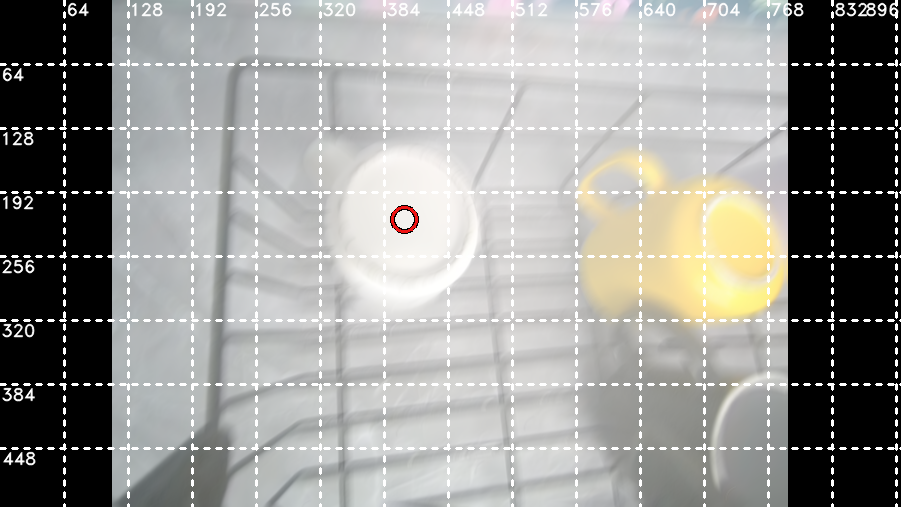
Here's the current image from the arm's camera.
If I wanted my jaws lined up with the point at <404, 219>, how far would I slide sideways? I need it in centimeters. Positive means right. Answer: -1.2
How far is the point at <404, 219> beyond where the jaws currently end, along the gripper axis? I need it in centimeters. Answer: 13.0
